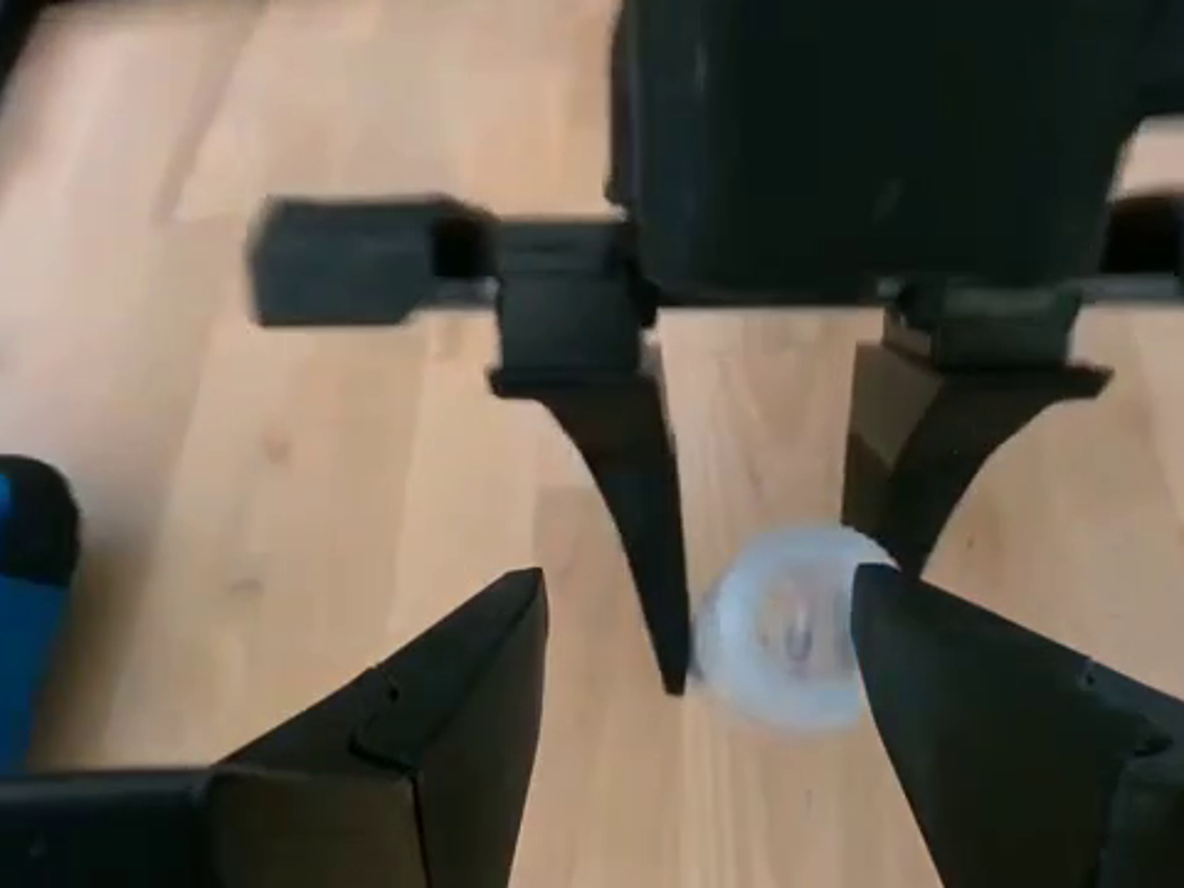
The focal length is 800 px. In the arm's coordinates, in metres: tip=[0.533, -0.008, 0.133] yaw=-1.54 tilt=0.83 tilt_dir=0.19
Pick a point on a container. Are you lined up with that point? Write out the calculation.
Container: at (790, 632)
Where the gripper would land, going straight down: (745, 728)
Gap right in the picture ≈ 0.013 m
Gap up in the picture ≈ 0.002 m
Picture right, in the arm's axes = (cos(yaw), sin(yaw)) = (cos(-1.54), sin(-1.54)) = (0.031, -1.000)
Picture up, in the arm's axes = (-sin(yaw), cos(yaw)) = (1.000, 0.031)
Move = gap right * picture right + gap up * picture up = 0.013 * (0.031, -1.000) + 0.002 * (1.000, 0.031) = (0.002, -0.013) m
Goal = tip + move = (0.533, -0.008) + (0.002, -0.013) = (0.535, -0.021) m
Distance to move = sqrt(0.002^2 + (-0.013)^2) = 0.013 m
Lined up (within 0.02 m)? 0.013 < 0.02, so yes
